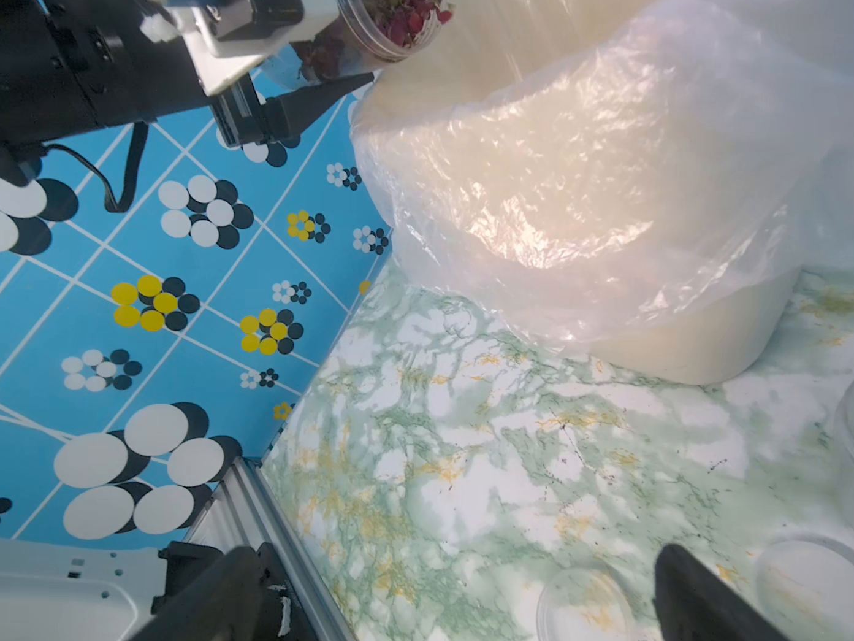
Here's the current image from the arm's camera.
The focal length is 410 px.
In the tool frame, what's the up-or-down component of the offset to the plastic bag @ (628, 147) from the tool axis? up 3.1 inches
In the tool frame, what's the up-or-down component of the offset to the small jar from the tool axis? up 4.4 inches
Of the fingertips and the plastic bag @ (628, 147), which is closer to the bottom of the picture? the fingertips
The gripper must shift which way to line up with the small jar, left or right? left
